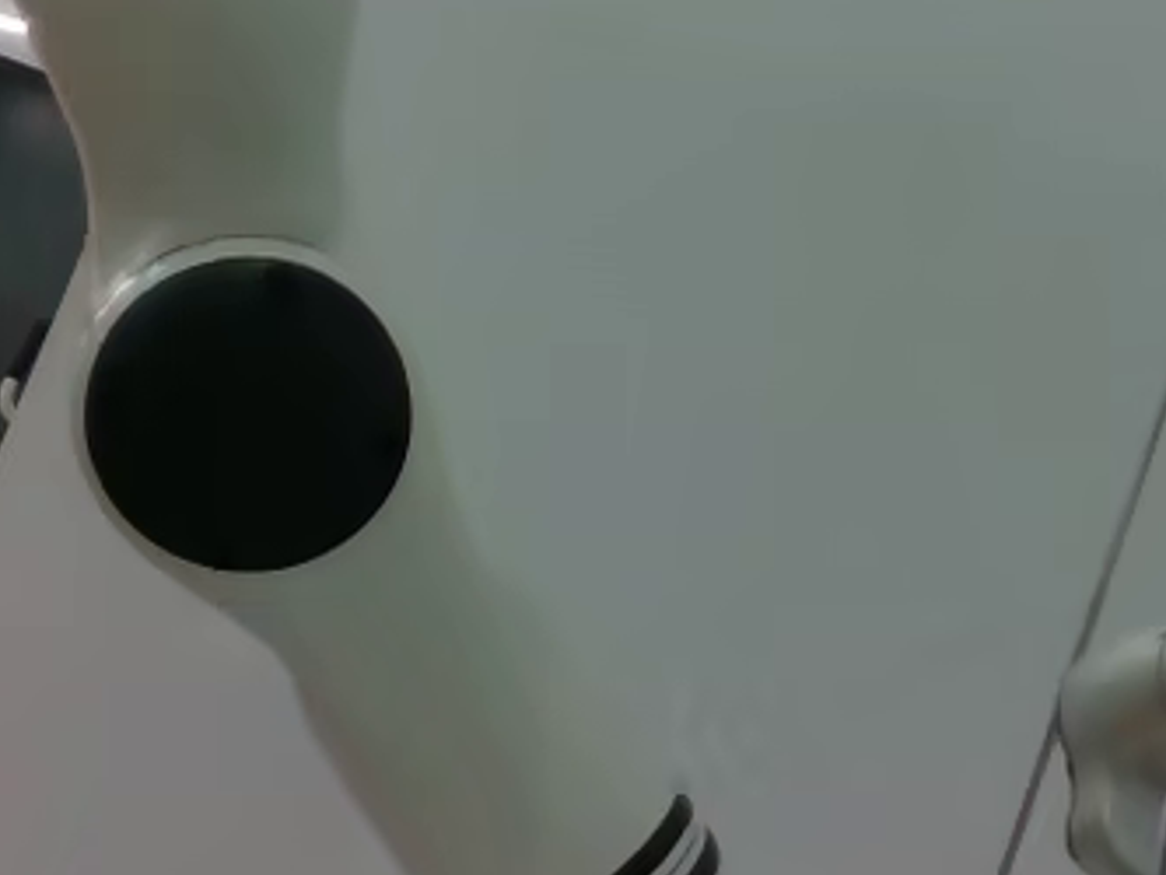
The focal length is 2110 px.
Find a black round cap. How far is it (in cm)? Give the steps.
Pixel: (246, 411)
Edges: (134, 526), (360, 301)
Span in pixels = sqrt((360 - 134)^2 + (526 - 301)^2) = 319 px
Real span ≈ 5.6 cm
Distance = focal length * real span / span in pixels = 2110 * 5.6 / 319 = 37.0 cm
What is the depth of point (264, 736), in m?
0.689
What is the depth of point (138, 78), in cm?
38.4
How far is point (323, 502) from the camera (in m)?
0.386
